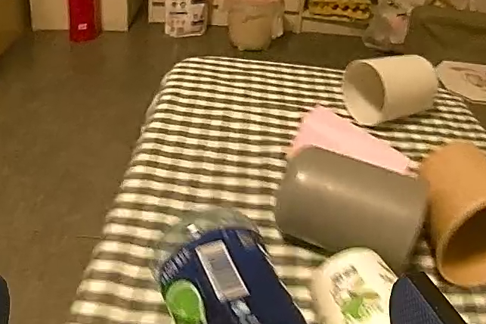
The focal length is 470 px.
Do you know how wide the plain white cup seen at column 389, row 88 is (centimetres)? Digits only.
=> 7.1
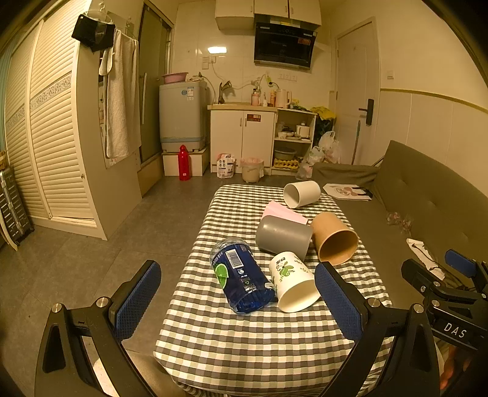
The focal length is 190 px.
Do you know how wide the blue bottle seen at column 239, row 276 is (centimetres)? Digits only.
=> 6.0
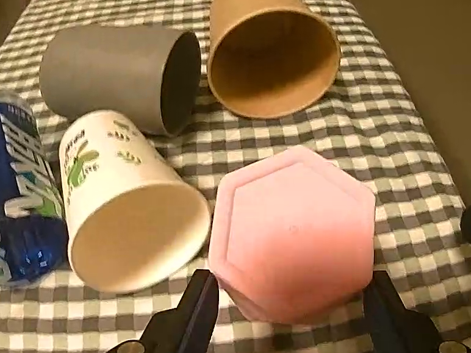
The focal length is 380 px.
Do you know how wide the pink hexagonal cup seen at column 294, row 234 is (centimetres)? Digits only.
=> 4.9
